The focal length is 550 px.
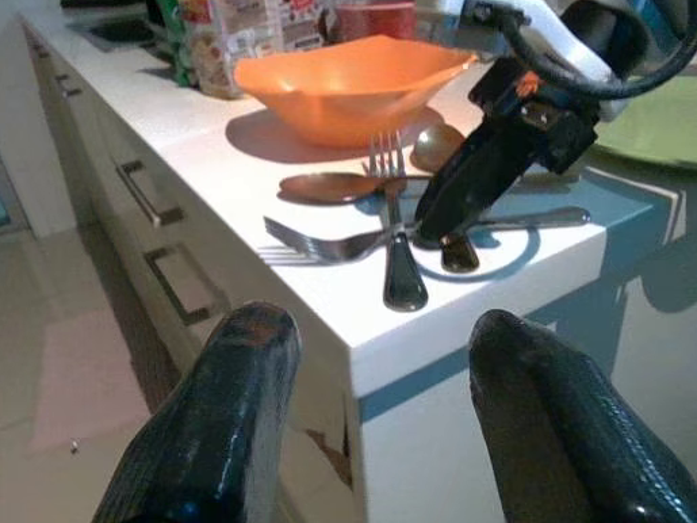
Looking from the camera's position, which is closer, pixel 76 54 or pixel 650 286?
pixel 650 286

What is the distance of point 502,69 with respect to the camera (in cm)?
27.2

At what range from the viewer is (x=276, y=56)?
19.42 inches

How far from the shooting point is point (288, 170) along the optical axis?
41.9cm

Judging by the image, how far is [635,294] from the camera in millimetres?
403

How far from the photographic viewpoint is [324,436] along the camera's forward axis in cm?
36.0

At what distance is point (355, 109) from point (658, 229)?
8.31 inches

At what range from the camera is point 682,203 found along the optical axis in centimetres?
34.8

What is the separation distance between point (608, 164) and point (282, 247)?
9.10 inches

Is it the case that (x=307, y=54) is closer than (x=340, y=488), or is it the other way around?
(x=340, y=488)

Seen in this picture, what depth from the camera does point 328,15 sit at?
60.7cm

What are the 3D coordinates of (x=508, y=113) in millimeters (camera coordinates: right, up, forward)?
(75, 69, 265)

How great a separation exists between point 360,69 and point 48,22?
39.75 inches

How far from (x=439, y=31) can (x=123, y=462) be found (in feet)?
0.747

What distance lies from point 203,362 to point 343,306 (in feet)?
0.639

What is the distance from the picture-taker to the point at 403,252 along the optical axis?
0.296 m

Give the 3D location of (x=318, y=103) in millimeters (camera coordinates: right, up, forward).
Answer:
(-21, 109, 390)

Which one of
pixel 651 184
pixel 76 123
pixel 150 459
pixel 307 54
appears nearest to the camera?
pixel 150 459

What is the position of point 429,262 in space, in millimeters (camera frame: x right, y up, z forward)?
(43, -1, 295)

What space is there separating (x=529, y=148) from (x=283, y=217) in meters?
0.157

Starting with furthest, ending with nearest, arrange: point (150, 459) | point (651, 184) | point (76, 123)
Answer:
point (76, 123) > point (651, 184) > point (150, 459)

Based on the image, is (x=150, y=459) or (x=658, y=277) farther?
(x=658, y=277)

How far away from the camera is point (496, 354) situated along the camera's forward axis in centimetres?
8.9
